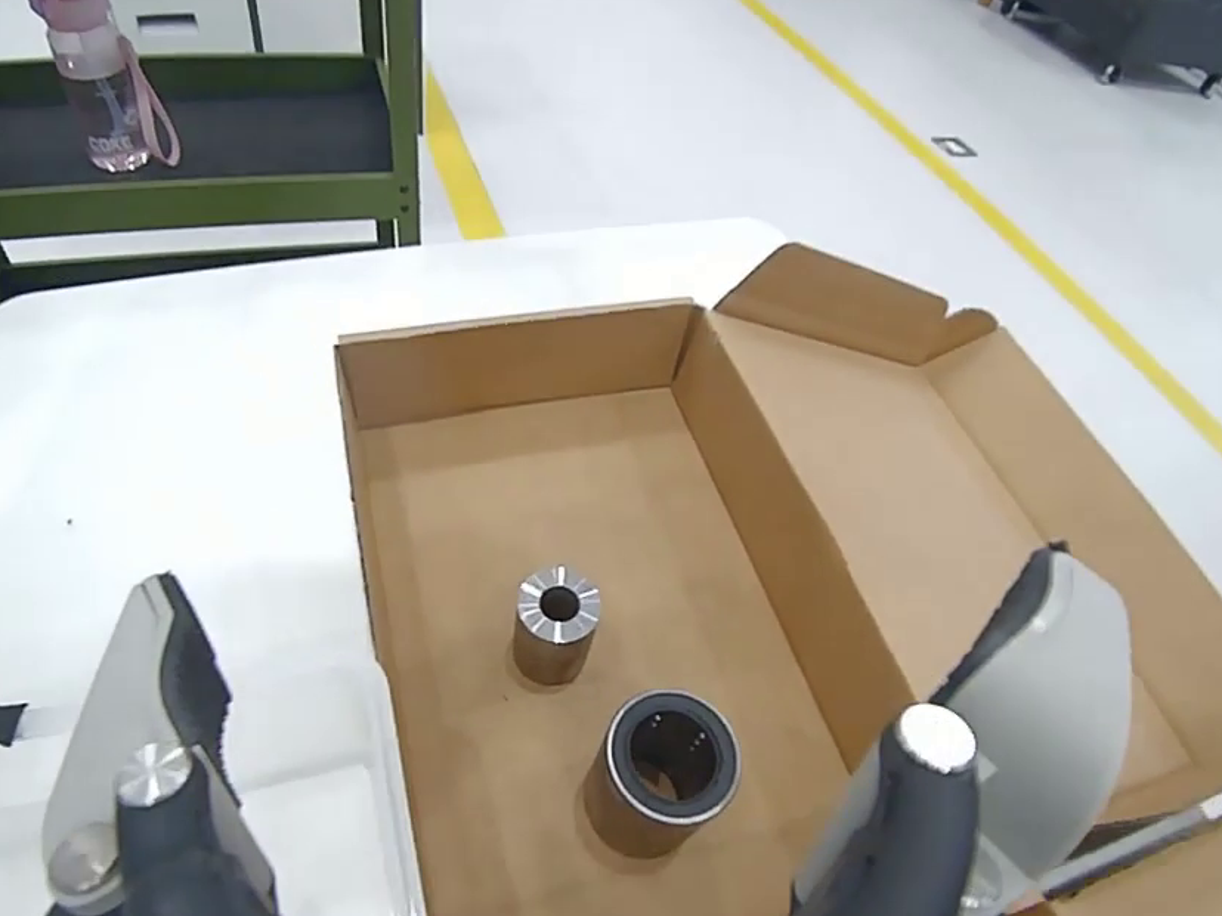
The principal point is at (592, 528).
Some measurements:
[request] xyz of the small steel cylinder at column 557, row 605 relative to the camera, in centimetres, axes x right, y down, z forward.
[reply] -0.9, 3.7, 32.2
